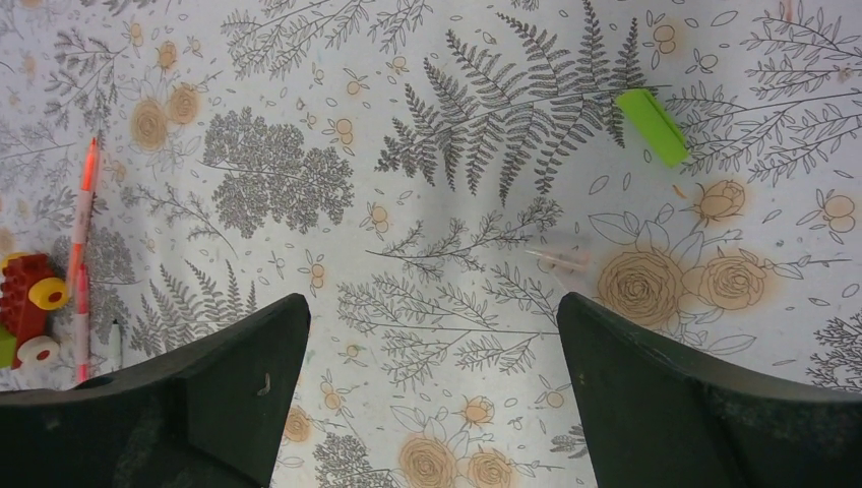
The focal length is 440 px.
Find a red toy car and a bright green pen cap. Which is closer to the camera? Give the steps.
Red toy car: pixel (34, 290), depth ≈ 37.7 cm
Bright green pen cap: pixel (638, 106), depth ≈ 20.6 cm
Compare the depths: 20.6 < 37.7
Closer to the camera: bright green pen cap
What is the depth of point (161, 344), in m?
0.36
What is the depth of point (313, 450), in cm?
31.5
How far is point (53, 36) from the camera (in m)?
0.37
